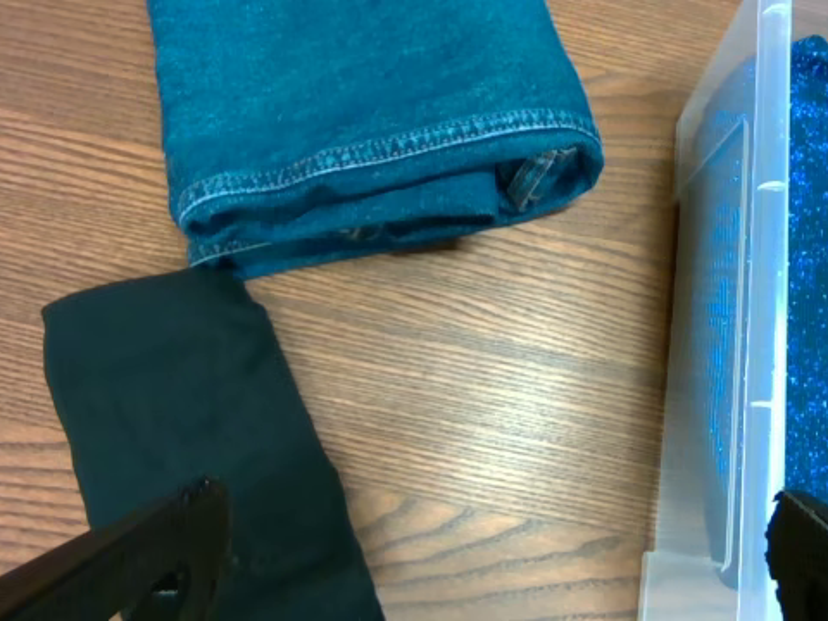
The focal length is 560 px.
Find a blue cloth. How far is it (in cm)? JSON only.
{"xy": [378, 123], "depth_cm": 26.1}
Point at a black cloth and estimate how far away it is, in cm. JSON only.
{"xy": [178, 404], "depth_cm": 25.2}
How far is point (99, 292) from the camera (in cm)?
26.1
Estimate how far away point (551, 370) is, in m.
0.311
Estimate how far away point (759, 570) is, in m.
0.166
